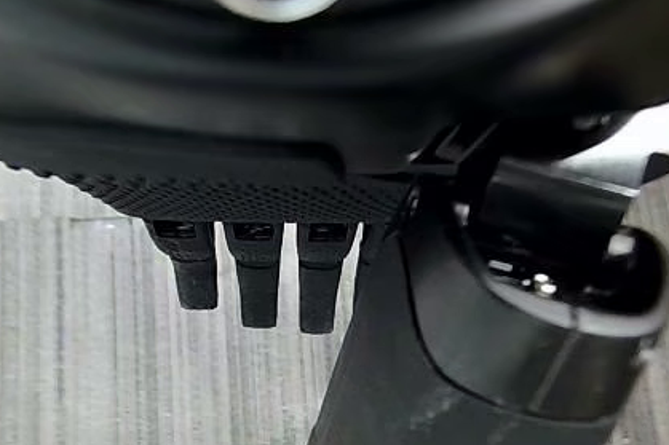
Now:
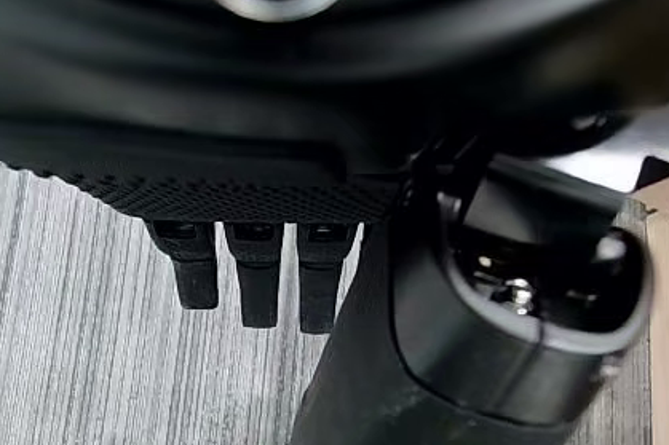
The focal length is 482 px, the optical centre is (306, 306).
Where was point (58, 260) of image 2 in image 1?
[104, 312]
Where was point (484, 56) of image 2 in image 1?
on the gripper
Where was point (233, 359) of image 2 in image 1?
[283, 376]
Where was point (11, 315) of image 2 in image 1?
[71, 370]
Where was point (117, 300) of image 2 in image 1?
[165, 339]
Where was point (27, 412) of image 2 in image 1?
out of view
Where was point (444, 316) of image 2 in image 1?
on the gripper
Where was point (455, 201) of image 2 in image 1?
on the gripper
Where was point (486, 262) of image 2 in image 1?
on the gripper
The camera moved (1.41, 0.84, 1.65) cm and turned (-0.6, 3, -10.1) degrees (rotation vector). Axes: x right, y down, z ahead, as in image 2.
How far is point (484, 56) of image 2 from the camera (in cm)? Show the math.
Same point in image 1: it moves with the camera, so can't triangulate
Depth by eye ~ 4.8 cm
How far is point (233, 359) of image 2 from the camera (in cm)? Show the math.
Same point in image 1: (283, 376)
Lens distortion: small
With the camera's turn undone = (283, 376) rotated by (0.6, -3, 10.1) degrees = (246, 364)
Disparity in x = 246 - 233 = 13 px
Pixels from centre = 246 - 306 = -60 px
Depth = (focal length * move right - pixels from centre * move ahead) / disparity = (482 * 1.41 - (-60) * 1.65) / 13 = (679.62 - (-99)) / 13 = 778.62 / 13 = 59.9 cm
